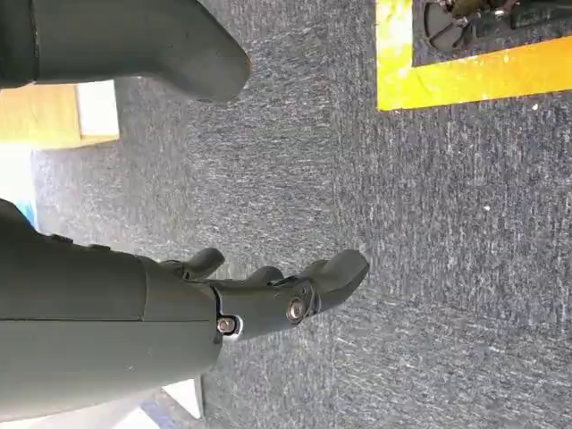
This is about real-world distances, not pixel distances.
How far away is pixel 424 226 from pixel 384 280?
0.411 feet

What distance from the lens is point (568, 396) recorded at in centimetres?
53.0

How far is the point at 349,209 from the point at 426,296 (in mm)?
197

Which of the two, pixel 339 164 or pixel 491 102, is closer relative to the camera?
pixel 491 102

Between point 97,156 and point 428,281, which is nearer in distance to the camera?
point 428,281

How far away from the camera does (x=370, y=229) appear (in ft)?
2.29

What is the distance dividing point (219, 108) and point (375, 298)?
564 mm

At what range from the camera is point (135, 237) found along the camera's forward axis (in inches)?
53.28

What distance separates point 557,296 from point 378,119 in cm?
35.5

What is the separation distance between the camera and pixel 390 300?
691mm

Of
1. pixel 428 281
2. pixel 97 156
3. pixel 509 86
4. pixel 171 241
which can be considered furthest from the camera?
pixel 97 156

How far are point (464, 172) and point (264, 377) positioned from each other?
0.69 meters

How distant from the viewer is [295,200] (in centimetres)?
80.9

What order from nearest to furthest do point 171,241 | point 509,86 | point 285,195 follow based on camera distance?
point 509,86, point 285,195, point 171,241

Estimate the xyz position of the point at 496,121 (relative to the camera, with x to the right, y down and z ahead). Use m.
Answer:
(0.281, -0.125, 0.537)

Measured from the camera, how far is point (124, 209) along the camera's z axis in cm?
137.0

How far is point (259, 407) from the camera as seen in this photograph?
3.291ft

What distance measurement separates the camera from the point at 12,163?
211.2 cm

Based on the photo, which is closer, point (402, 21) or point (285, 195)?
point (402, 21)

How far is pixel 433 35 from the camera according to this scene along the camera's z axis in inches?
22.37

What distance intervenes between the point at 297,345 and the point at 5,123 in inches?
48.09

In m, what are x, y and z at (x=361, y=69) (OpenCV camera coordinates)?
(0.126, -0.244, 0.661)

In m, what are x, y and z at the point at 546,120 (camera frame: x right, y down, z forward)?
(0.322, -0.117, 0.499)
